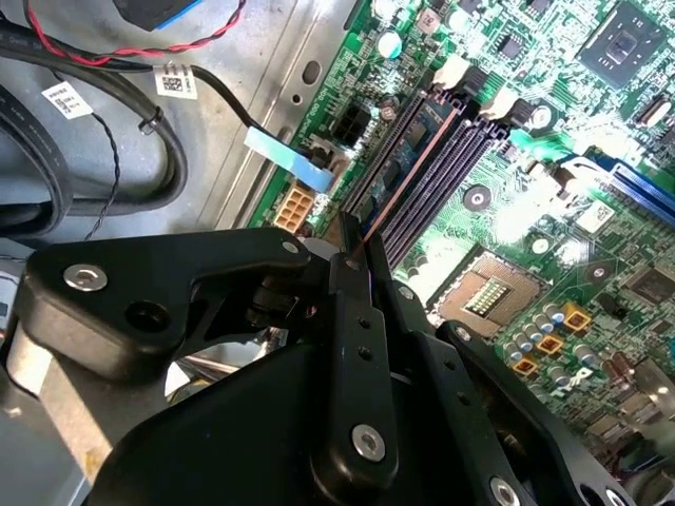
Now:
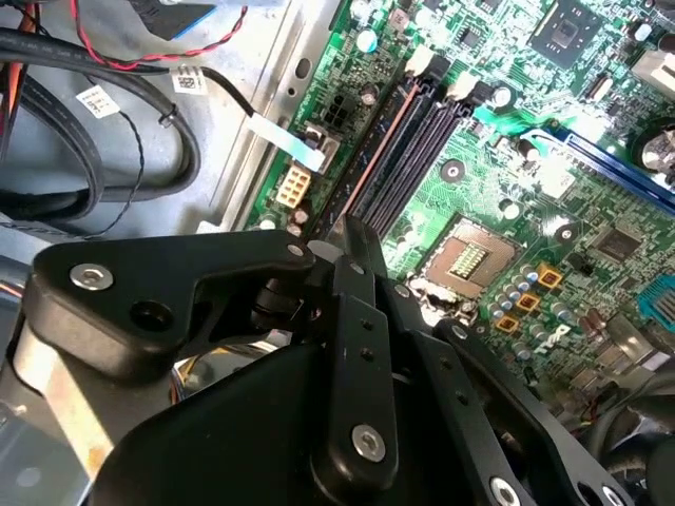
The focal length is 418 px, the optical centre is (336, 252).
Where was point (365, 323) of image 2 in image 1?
on the gripper
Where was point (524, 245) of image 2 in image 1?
[550, 282]
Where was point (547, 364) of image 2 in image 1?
[564, 407]
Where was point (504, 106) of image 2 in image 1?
[542, 128]
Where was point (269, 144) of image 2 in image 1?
[267, 160]
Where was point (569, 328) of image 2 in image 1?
[590, 371]
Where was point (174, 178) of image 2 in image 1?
[156, 191]
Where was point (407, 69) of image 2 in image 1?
[436, 80]
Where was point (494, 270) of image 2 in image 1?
[514, 308]
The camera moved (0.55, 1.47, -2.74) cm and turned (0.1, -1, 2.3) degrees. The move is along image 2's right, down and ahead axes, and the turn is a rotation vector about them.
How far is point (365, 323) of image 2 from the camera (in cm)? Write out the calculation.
Match in image 1: it moves with the camera, so can't triangulate
Depth by eye: about 9.3 cm
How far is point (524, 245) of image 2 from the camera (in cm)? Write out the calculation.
Match in image 1: (550, 282)
Lens distortion: small
Corrected for the turn = (550, 282) rotated by (-0.1, 1, -2.3) degrees = (560, 274)
Shift in x = 560 - 524 = 36 px
Pixels from centre = 560 - 336 = 224 px
Depth = (focal length * move right - pixels from centre * move ahead) / shift = (418 * 0.55 - 224 * (-2.74)) / 36 = (229.9 - (-613.76)) / 36 = 843.66 / 36 = 23.4 cm
